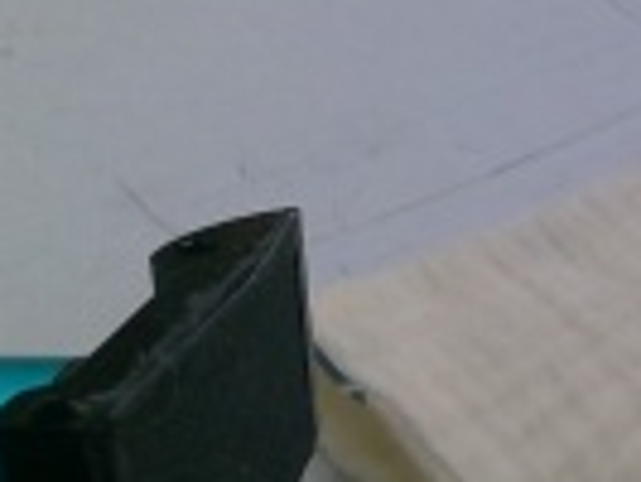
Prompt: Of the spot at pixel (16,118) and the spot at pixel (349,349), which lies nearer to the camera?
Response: The spot at pixel (349,349).

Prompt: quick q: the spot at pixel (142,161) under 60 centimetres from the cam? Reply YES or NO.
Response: YES.

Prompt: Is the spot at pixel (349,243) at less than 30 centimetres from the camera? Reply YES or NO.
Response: YES.

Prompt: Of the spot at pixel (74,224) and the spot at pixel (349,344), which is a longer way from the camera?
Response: The spot at pixel (74,224).

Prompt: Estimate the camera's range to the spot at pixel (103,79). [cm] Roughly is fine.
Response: 26 centimetres.

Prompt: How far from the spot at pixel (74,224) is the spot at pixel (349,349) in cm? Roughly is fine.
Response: 8 centimetres.

